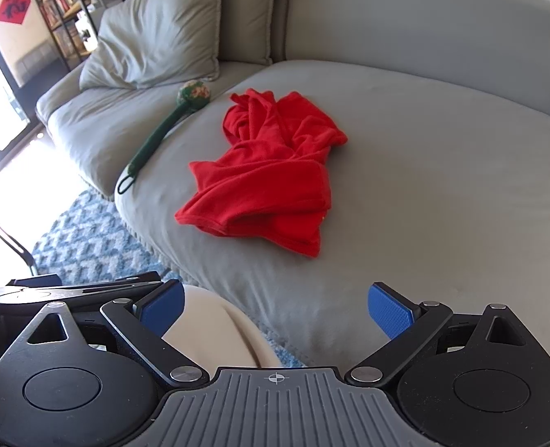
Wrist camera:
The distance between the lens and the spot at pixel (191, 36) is 724 mm.
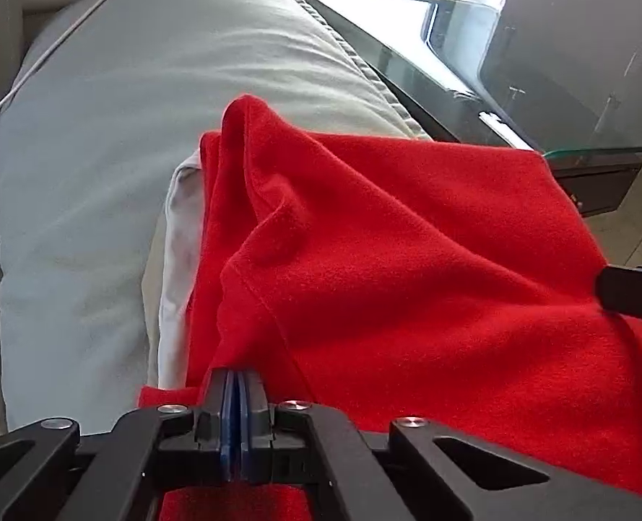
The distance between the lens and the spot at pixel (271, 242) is 178 mm.
